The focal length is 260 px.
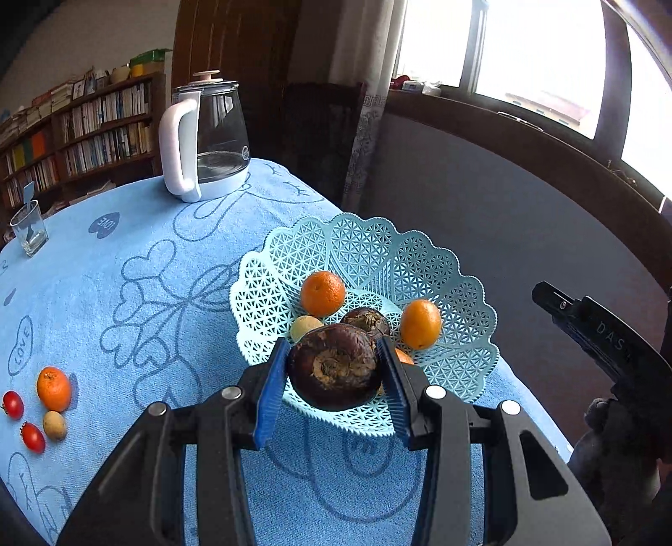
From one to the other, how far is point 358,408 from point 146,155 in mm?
1771

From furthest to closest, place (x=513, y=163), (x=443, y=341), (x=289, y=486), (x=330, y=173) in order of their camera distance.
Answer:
(x=330, y=173), (x=513, y=163), (x=443, y=341), (x=289, y=486)

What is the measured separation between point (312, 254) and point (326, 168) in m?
0.977

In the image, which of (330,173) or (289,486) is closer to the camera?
(289,486)

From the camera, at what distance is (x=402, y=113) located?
2.680 ft

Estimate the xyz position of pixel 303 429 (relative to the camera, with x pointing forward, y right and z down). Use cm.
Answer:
(15.6, -2.1, 10.6)

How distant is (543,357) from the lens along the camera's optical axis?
0.487 m

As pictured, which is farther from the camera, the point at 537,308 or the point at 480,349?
the point at 537,308

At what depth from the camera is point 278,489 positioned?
12.0 centimetres

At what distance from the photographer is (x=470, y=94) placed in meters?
0.637

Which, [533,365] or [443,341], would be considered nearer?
[443,341]

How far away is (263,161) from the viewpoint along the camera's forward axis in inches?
19.42

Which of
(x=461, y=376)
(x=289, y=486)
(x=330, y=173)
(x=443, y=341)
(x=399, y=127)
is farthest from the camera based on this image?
(x=330, y=173)

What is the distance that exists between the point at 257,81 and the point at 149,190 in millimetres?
1493

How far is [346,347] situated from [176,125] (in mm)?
316

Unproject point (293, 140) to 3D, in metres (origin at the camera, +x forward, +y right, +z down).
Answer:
(1.220, -0.210, -0.725)

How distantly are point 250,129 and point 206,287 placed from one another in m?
1.707

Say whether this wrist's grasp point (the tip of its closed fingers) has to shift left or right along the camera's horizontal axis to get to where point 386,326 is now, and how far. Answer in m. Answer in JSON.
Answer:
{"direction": "right", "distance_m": 0.042}

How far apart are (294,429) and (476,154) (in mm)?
765

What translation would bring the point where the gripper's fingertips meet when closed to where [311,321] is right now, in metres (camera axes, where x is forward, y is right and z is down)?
(0.067, -0.017, 0.000)

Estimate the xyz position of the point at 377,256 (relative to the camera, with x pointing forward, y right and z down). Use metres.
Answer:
(0.272, 0.047, -0.022)

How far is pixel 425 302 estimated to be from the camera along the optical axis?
0.212 metres

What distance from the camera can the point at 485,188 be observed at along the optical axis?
0.597 metres

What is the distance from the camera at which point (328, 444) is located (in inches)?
5.88

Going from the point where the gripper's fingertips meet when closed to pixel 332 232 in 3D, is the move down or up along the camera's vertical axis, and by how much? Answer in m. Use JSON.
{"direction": "up", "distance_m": 0.081}

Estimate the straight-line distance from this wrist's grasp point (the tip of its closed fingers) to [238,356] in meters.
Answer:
0.100

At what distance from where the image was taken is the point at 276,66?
1.256 m
